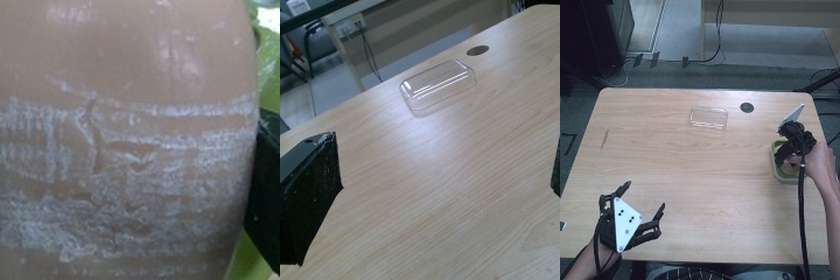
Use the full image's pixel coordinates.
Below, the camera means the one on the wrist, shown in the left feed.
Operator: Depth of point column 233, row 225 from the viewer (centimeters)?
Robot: 7.9 cm.
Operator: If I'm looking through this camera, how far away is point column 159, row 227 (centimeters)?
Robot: 7.3 cm.
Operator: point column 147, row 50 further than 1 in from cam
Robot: Yes.
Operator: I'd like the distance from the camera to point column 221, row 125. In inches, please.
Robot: 2.7 in.
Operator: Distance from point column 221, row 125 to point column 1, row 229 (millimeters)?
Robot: 41 mm.
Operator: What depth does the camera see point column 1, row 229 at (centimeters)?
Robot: 7.3 cm.
